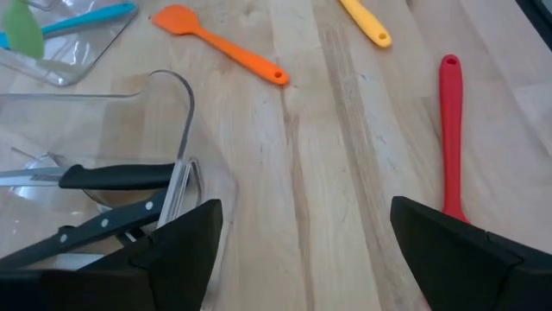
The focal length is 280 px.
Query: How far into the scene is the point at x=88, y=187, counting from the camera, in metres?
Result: 0.219 metres.
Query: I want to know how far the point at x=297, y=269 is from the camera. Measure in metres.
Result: 0.189 metres.
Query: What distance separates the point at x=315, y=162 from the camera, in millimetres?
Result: 222 millimetres.
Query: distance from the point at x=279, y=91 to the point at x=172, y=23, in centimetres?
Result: 17.3 centimetres.
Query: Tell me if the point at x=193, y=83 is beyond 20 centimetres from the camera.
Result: Yes.
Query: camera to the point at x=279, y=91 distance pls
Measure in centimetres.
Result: 26.0 centimetres.
